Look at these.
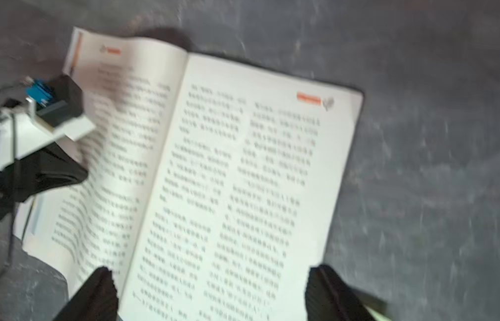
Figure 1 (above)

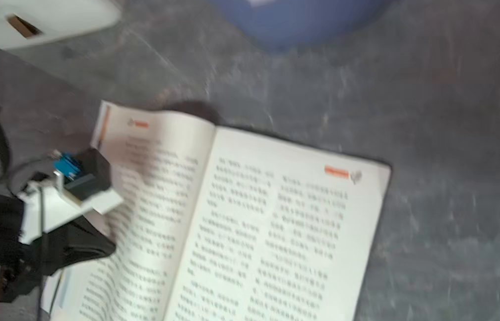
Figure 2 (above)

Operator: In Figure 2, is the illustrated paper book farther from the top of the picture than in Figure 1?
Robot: Yes
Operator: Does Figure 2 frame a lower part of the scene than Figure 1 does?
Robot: No
